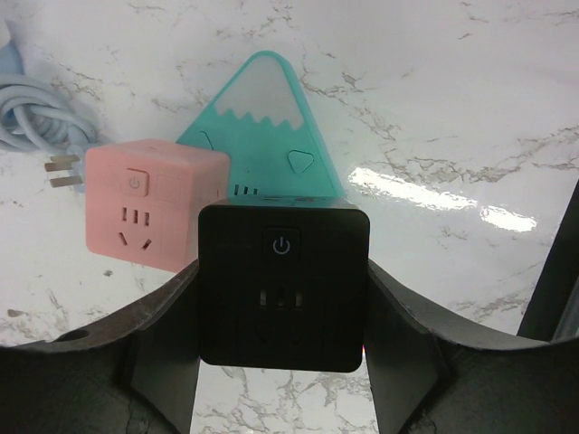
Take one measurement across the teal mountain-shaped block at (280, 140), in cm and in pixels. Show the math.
Physical size ≈ 7.2 cm
Opposite edges: (229, 191), (310, 112)
Size in pixels = √((310 - 229)² + (191 - 112)²) = 113 px
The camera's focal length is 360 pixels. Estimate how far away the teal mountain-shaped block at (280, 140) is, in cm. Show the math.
Depth = focal length · physical size / size in pixels = 360 · 7.2 / 113 = 22.9 cm
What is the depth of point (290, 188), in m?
0.23
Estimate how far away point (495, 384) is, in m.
0.05
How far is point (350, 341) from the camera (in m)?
0.12
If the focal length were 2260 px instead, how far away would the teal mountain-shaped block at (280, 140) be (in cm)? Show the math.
Depth = focal length · physical size / size in pixels = 2260 · 7.2 / 113 = 144.0 cm
